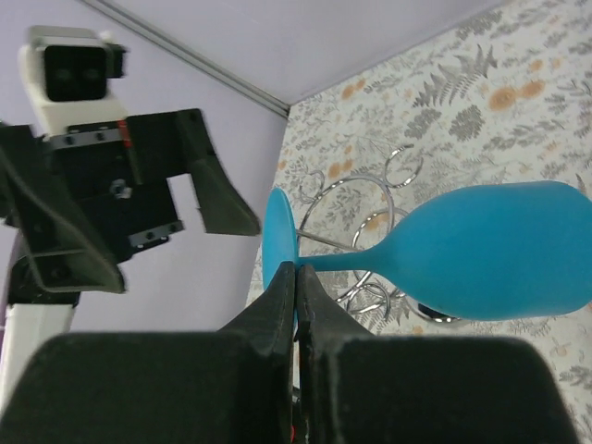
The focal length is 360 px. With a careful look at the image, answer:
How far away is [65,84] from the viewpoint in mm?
244

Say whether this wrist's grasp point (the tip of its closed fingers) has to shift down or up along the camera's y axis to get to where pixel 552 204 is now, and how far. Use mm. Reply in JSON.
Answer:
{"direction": "up", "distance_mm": 30}

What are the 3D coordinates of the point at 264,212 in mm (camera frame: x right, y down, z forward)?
(-103, -41, 1063)

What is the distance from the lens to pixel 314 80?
93.9 cm

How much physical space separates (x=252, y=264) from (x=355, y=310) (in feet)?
1.47

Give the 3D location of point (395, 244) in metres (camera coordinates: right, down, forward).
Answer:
(0.049, 0.009, 0.186)

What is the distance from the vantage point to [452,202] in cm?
18.9

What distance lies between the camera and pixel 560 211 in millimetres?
183

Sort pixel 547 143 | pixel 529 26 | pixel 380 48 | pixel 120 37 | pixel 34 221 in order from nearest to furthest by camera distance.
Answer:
pixel 34 221 < pixel 547 143 < pixel 529 26 < pixel 380 48 < pixel 120 37

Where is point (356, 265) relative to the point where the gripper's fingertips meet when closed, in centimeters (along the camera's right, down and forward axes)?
(3.0, 0.2, 3.6)

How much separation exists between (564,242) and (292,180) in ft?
2.58

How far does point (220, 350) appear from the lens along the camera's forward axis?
3.4 centimetres

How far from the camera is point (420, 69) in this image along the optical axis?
0.70m

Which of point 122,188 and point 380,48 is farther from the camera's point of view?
point 380,48

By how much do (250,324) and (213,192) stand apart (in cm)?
20.1

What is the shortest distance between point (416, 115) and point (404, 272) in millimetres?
565

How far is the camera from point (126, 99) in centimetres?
83.9

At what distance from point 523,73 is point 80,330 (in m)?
0.95

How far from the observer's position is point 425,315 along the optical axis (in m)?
0.53

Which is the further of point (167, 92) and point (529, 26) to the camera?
point (167, 92)

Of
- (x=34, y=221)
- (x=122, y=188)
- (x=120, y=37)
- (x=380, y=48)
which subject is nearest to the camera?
(x=34, y=221)

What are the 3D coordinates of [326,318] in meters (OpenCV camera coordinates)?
(0.007, 0.023, 0.089)

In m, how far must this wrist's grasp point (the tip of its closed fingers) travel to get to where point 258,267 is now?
0.81

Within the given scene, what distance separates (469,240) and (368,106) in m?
0.67

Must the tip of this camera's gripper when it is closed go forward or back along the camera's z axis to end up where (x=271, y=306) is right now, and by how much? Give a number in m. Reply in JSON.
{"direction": "back", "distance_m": 0.052}

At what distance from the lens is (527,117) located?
50.9 cm

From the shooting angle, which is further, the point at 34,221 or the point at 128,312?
the point at 128,312
